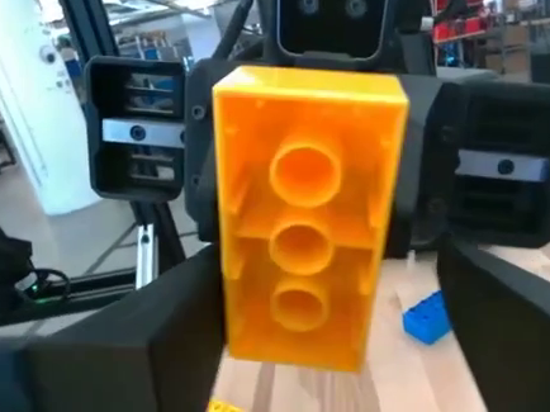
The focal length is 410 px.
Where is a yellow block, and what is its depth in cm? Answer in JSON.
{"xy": [308, 122], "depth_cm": 7.3}
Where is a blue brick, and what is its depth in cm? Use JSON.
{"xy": [426, 323], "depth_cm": 37.4}
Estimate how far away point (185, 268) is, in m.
0.084
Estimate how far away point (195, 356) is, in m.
0.075
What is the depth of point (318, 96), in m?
0.071
